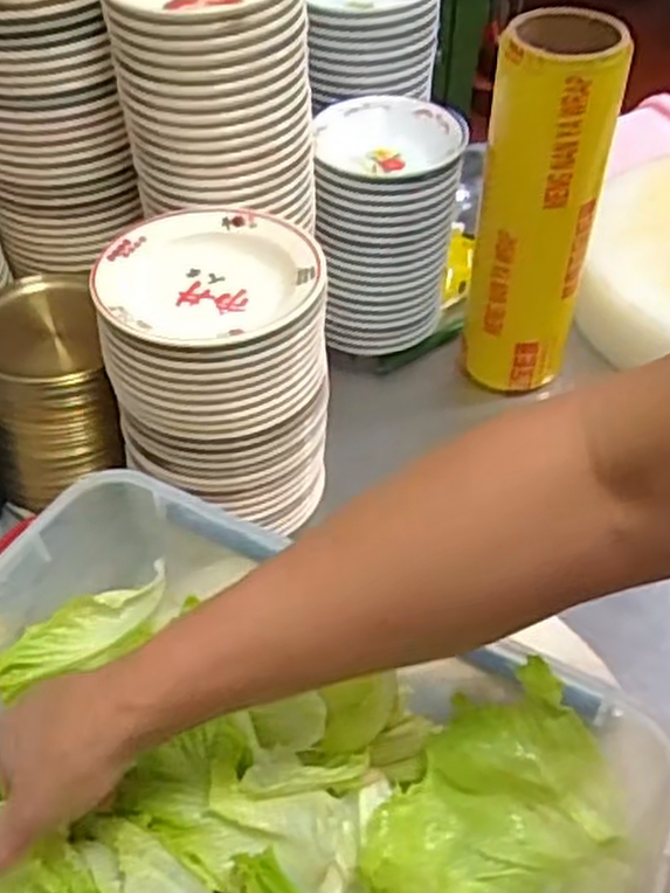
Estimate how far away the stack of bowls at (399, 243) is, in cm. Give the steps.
Edge pixels: (390, 96), (390, 355)
Actual size ≈ 23.5 cm
Apparent size = 355 − 96 = 259 px
Focal length ≈ 930 px
Depth = focal length × actual size ÷ apparent size = 930 × 23.5 ÷ 259 = 84.4 cm
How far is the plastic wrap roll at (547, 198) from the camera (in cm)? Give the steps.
Edge pixels: (572, 7), (523, 392)
Actual size ≈ 31.7 cm
Apparent size = √((572 − 523)² + (392 − 7)²) = 388 px
Depth = focal length × actual size ÷ apparent size = 930 × 31.7 ÷ 388 = 76.0 cm
